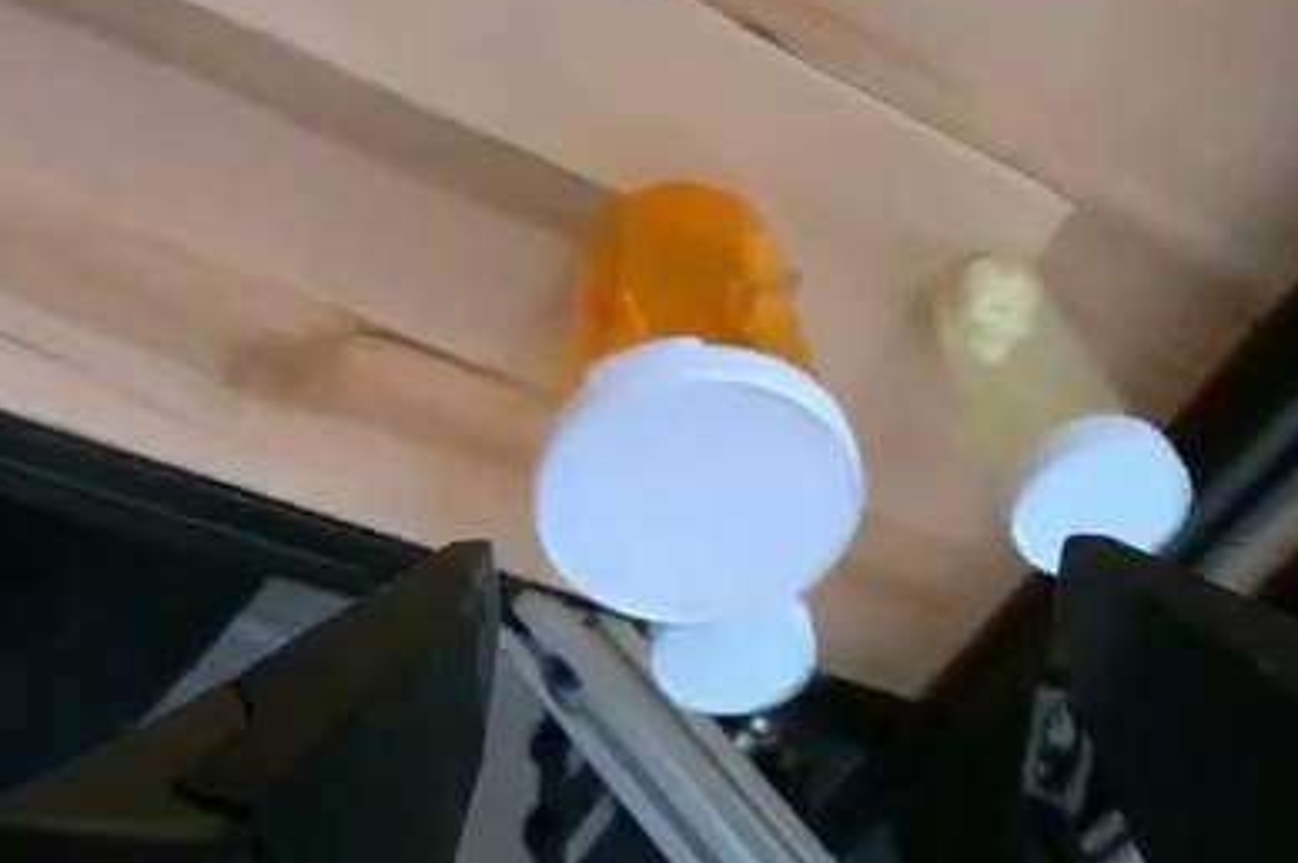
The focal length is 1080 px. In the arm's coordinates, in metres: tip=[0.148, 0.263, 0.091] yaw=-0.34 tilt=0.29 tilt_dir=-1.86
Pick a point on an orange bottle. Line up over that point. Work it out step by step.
Orange bottle: at (690, 346)
Spot straight below the gripper: (774, 377)
Offset right in the picture ~ -0.010 m
Offset up in the picture ~ 0.002 m
Picture right, in the arm's axes = (cos(yaw), sin(yaw)) = (cos(-0.34), sin(-0.34)) = (0.943, -0.333)
Picture up, in the arm's axes = (-sin(yaw), cos(yaw)) = (0.333, 0.943)
Move = offset right * picture right + offset up * picture up = -0.010 * (0.943, -0.333) + 0.002 * (0.333, 0.943) = (-0.009, 0.005) m
Target = tip + move = (0.148, 0.263) + (-0.009, 0.005) = (0.139, 0.268) m
Distance to move = sqrt((-0.009)**2 + 0.005**2) = 0.010 m
Lined up to begin with (within 0.02 m)? 0.010 < 0.02, so yes
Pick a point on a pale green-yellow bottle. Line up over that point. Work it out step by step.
Pale green-yellow bottle: at (1045, 413)
Spot straight below the gripper: (774, 377)
Offset right in the picture ~ 0.046 m
Offset up in the picture ~ -0.024 m
Picture right, in the arm's axes = (cos(yaw), sin(yaw)) = (cos(-0.34), sin(-0.34)) = (0.943, -0.333)
Picture up, in the arm's axes = (-sin(yaw), cos(yaw)) = (0.333, 0.943)
Move = offset right * picture right + offset up * picture up = 0.046 * (0.943, -0.333) + (-0.024) * (0.333, 0.943) = (0.035, -0.038) m
Target = tip + move = (0.148, 0.263) + (0.035, -0.038) = (0.183, 0.225) m
Distance to move = sqrt(0.035**2 + (-0.038)**2) = 0.052 m
Lined up to begin with (within 0.02 m)? 0.052 >= 0.02, so no
